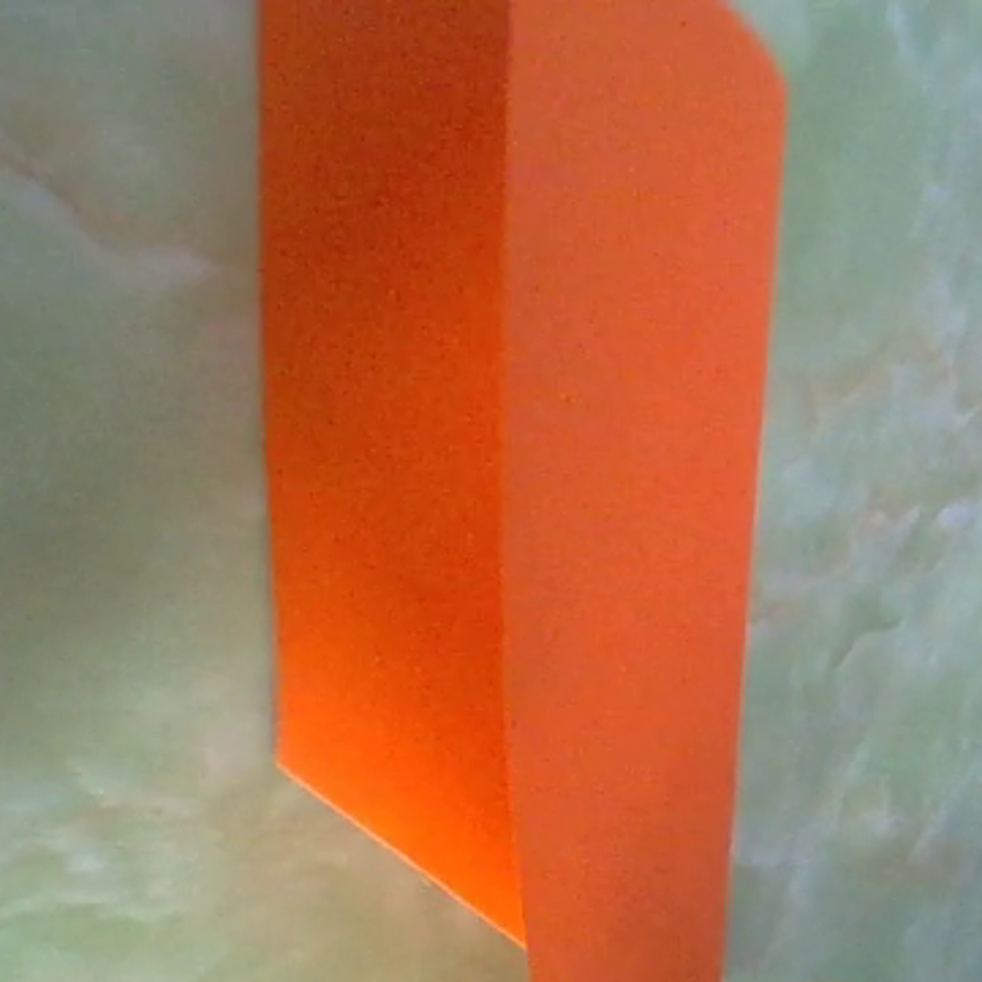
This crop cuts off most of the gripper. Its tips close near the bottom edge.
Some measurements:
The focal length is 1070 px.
Image-frame vertical shift to point the gripper at the orange-red paper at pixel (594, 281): Up.
